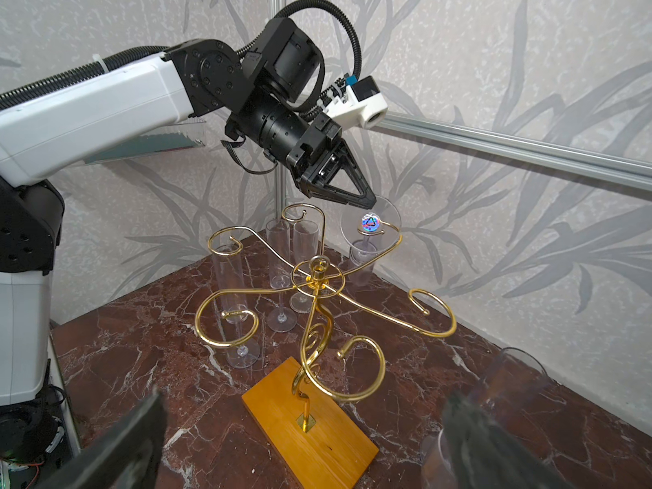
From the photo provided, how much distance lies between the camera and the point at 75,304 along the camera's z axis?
0.639 metres

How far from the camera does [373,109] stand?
1.102ft

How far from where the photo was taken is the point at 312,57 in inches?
13.04

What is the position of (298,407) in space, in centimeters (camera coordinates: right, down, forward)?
(-5.1, 26.7, 47.7)

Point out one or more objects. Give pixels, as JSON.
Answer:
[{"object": "wine glass rack", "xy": [318, 271]}]

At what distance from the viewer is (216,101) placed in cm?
29.0

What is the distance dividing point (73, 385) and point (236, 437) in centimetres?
33.3

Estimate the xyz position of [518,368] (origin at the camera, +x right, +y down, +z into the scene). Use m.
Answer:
(0.212, 0.130, 0.327)

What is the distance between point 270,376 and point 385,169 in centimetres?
53.4

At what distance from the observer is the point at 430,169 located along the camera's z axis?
2.156 ft

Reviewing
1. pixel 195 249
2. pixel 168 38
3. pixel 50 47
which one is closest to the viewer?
pixel 50 47

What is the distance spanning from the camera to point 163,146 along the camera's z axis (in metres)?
0.576

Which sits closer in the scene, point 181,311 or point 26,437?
point 26,437

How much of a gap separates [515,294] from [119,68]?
76.6cm

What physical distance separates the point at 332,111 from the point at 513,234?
1.557 ft

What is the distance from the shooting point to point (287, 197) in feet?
3.341

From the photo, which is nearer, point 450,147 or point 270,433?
point 270,433

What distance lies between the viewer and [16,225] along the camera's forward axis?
0.231m
